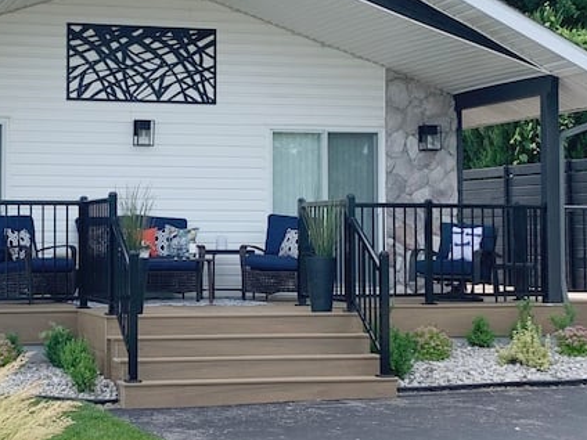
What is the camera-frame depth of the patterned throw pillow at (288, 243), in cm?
1069.5
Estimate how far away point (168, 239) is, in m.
10.523
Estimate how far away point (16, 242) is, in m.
9.953
